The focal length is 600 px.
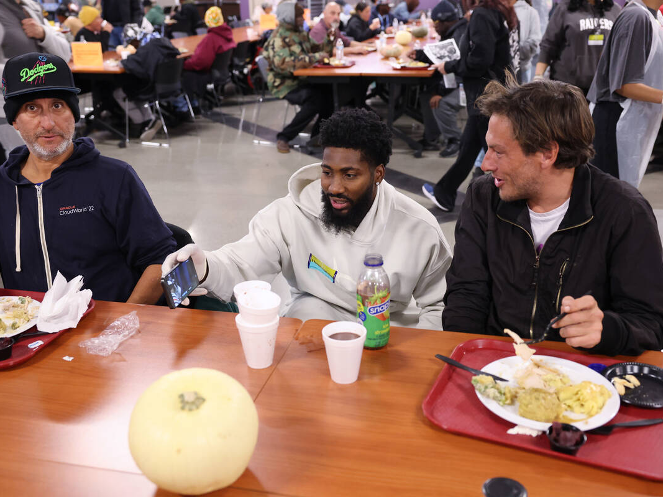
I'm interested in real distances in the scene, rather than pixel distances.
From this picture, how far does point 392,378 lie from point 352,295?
667mm

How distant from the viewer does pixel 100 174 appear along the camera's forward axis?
2056 mm

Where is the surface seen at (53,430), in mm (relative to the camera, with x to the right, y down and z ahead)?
(-561, 367, 1214)

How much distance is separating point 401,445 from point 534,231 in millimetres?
883

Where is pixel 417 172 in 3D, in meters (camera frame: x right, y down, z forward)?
(0.82, -0.72, 5.66)

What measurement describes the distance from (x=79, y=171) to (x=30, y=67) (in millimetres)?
358

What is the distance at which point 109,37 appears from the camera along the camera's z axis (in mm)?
8781

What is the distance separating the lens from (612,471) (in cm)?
106

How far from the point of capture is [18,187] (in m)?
2.00

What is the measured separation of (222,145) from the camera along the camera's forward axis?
6759 mm

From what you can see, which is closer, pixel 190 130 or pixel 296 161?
pixel 296 161

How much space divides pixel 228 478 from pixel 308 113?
5.71 m

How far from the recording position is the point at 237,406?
991 millimetres

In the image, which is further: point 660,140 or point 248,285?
point 660,140

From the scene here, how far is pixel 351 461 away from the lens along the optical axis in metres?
1.11

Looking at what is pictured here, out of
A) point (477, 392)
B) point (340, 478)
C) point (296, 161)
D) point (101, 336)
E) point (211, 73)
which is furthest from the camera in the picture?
point (211, 73)

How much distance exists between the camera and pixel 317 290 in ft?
6.74

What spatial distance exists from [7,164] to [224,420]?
1.52m

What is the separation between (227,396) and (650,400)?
2.83 feet

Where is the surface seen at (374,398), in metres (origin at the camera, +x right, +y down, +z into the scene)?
(0.09, 0.33, 1.29)

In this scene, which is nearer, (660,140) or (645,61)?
(645,61)

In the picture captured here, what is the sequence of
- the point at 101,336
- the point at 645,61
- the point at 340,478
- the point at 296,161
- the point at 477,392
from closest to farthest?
1. the point at 340,478
2. the point at 477,392
3. the point at 101,336
4. the point at 645,61
5. the point at 296,161

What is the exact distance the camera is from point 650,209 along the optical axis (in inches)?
63.5
